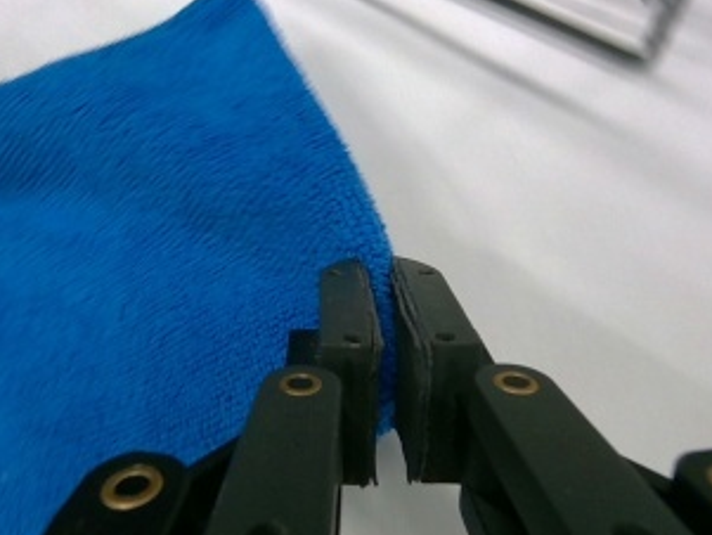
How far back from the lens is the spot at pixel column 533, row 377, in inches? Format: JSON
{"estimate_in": 2.7}
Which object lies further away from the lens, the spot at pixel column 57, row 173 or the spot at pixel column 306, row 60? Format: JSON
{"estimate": "spot at pixel column 306, row 60"}
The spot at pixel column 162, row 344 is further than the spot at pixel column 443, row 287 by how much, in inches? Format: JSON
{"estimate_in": 1.5}
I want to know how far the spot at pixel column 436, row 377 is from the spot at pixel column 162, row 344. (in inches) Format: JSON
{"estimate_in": 3.3}
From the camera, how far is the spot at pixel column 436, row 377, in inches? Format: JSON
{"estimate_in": 2.9}
